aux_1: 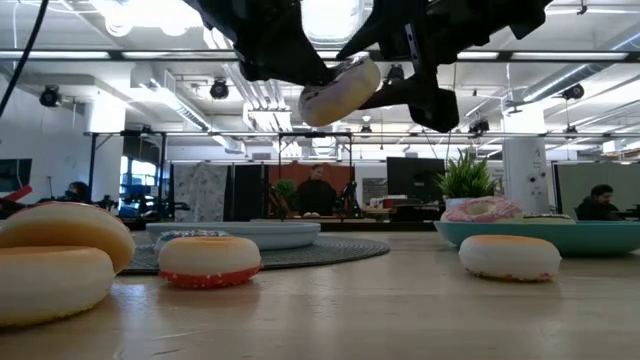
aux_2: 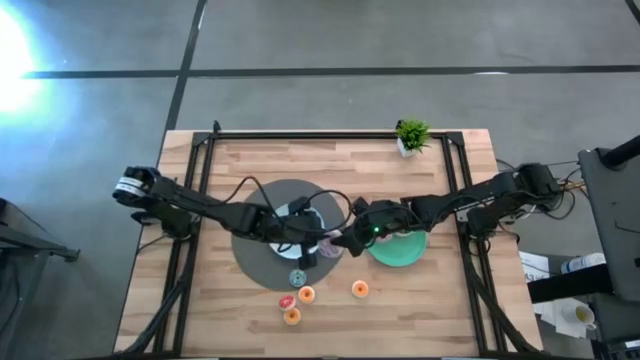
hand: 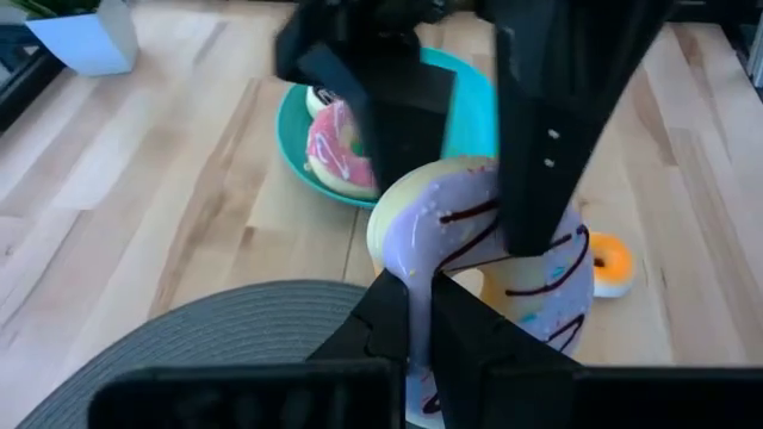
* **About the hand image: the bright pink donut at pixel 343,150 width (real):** 37 mm
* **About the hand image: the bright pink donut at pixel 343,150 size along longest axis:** 72 mm
